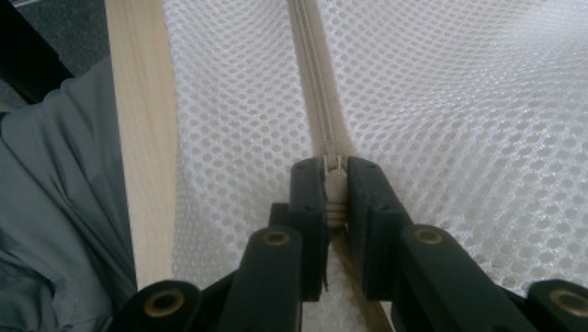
Is the surface at 238,218 more remote from the camera than the surface at 34,279?
No
How much further away from here is the surface at 73,263 than the surface at 439,202? In cm, please.
About 9.6 cm
From where the camera stands, is the surface at 281,12 or the surface at 256,135 closer?
The surface at 256,135
Could you check if the surface at 35,116 is closer to the camera than 10 cm?
No
